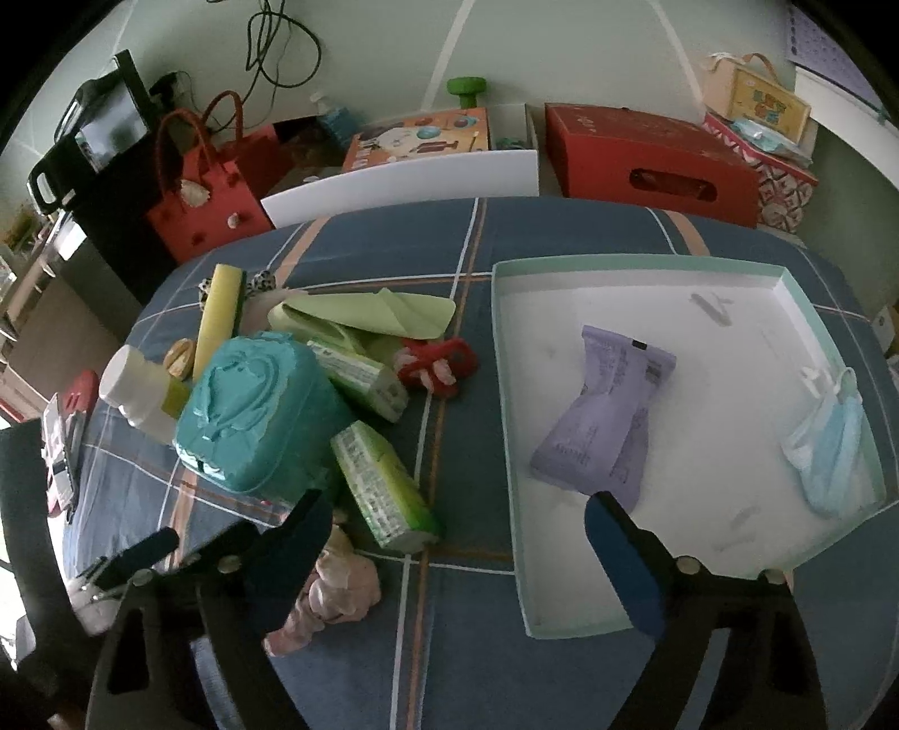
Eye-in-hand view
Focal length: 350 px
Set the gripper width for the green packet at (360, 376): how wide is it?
0.024 m
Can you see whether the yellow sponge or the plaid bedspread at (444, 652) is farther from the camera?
The yellow sponge
